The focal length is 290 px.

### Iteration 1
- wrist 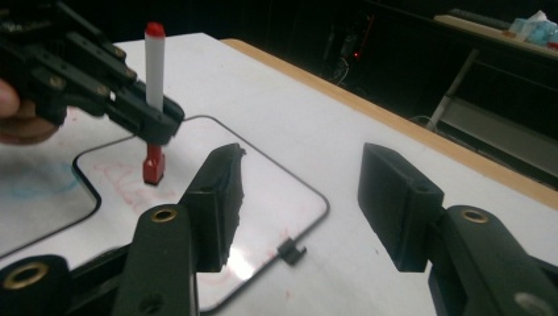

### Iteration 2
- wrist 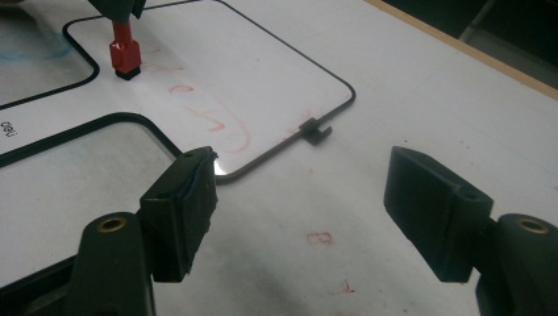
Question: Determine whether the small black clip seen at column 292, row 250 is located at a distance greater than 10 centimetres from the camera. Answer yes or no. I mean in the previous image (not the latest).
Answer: yes

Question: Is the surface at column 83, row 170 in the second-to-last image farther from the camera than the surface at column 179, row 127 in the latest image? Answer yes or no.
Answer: yes

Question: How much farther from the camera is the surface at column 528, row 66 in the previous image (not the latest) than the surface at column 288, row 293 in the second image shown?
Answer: 100.9 centimetres

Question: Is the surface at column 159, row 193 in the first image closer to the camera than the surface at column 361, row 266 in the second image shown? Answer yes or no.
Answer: no

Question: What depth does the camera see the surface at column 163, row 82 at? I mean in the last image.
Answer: 20.9 centimetres

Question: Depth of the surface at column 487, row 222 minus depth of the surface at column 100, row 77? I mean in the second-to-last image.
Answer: -14.3 centimetres

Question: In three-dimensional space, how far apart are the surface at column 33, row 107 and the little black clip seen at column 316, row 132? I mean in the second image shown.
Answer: 18.0 centimetres

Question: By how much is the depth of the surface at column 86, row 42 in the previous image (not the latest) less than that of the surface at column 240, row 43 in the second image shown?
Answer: 6.2 centimetres

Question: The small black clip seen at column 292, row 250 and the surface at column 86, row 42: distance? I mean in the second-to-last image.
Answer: 21.7 centimetres

